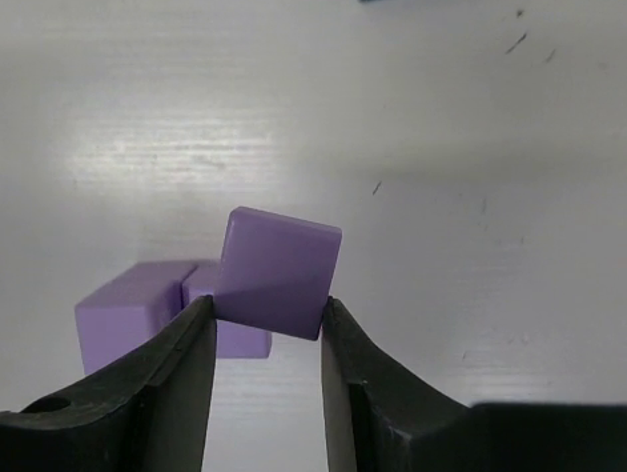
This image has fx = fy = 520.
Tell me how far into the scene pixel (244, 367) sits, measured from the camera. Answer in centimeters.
around 25.0 centimeters
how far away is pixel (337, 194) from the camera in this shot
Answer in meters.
around 0.232 meters
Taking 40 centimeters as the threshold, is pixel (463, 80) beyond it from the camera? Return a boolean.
false
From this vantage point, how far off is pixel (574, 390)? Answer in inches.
around 9.6 inches
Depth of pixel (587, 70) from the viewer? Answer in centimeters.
around 21.7 centimeters
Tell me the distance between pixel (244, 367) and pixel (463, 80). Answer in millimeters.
around 162 millimeters
